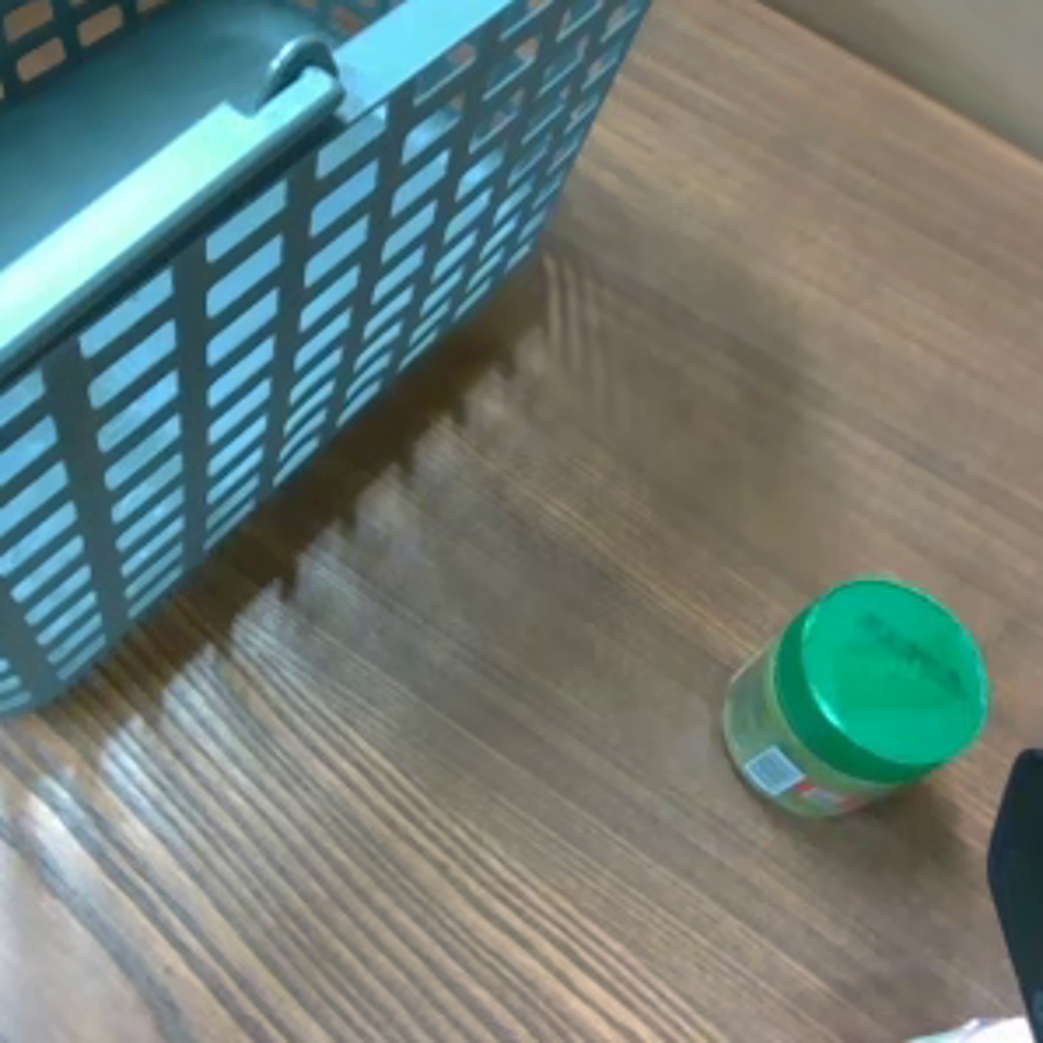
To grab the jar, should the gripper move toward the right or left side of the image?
right
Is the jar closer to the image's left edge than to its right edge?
no
